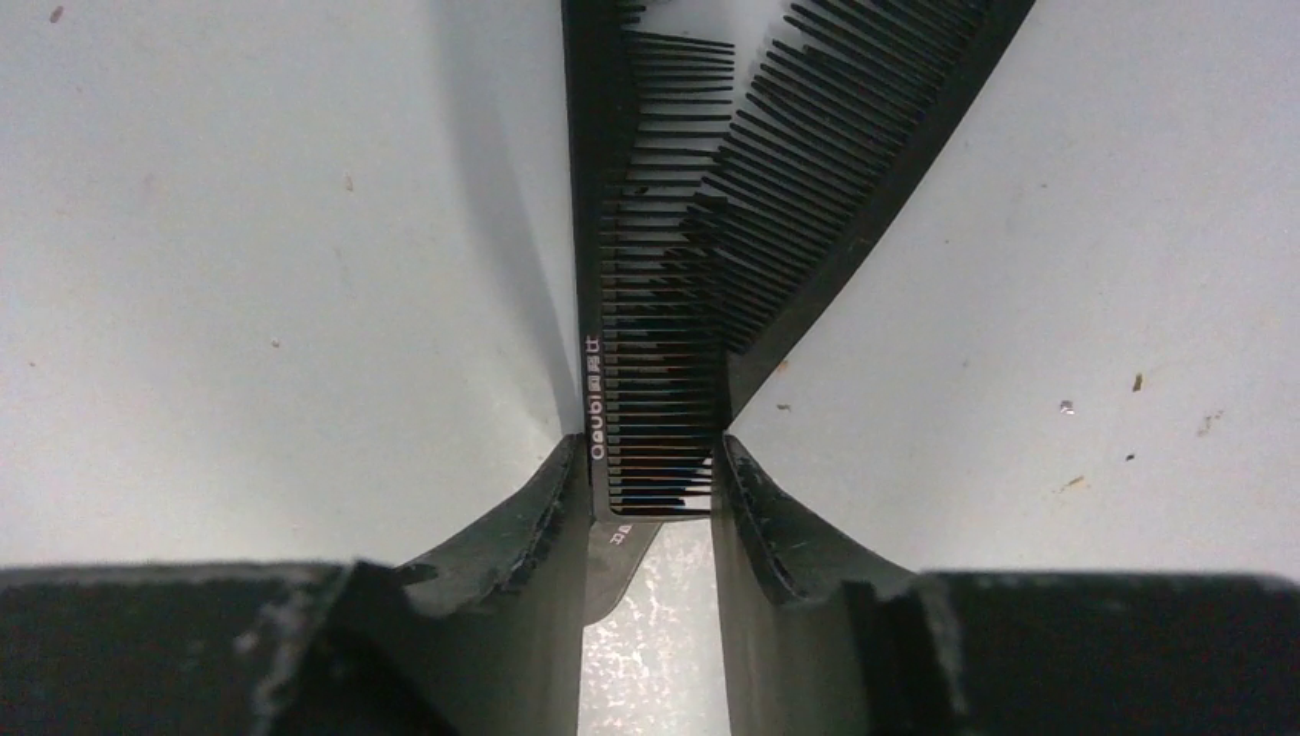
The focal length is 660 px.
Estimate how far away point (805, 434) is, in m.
0.151
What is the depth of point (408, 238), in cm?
12.3
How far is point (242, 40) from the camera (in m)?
0.104
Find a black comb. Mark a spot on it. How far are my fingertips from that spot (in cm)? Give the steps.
Where the fingertips would meet: pixel (653, 446), depth ≈ 14.9 cm
Black comb: pixel (868, 80), depth ≈ 11.0 cm
Forward = object depth - fingertip depth = 11.0 - 14.9 = -3.9 cm
Right of the fingertips ≈ 3.6 cm
Down from the fingertips ≈ -6.6 cm
Total distance = √(forward² + right² + down²) = √((-3.9)² + 3.6² + (-6.6)²) = 8.5 cm
